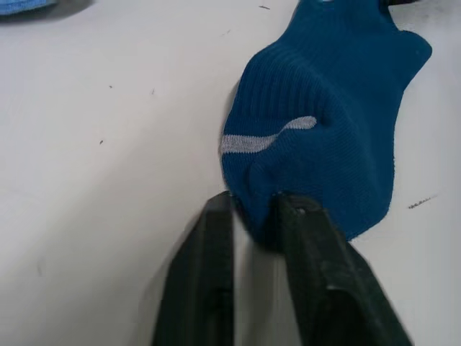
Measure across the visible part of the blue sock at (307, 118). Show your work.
Actual size ≈ 7.5 cm
Edge pixels: (235, 98), (393, 142)
Size in pixels = √((393 − 235)² + (142 − 98)²) = 164 px
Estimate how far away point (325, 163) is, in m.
0.103
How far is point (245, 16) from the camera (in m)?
0.168
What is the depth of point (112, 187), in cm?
9.4
